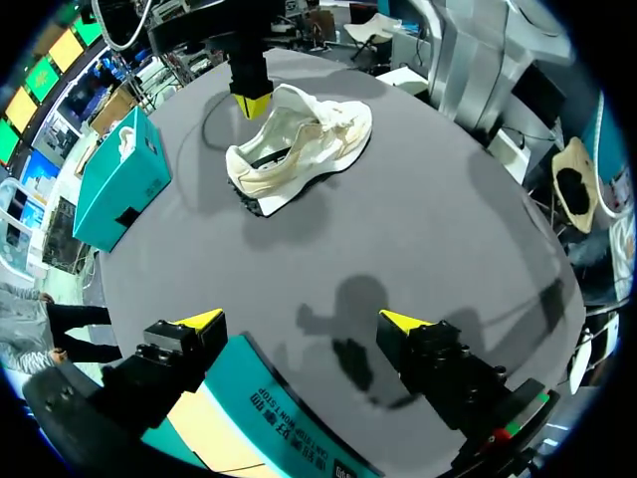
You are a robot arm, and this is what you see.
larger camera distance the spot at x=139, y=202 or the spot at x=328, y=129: the spot at x=139, y=202
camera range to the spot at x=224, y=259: 332 mm
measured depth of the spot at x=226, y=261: 330 mm
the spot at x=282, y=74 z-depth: 517 mm
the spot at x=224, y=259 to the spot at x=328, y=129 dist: 264 mm
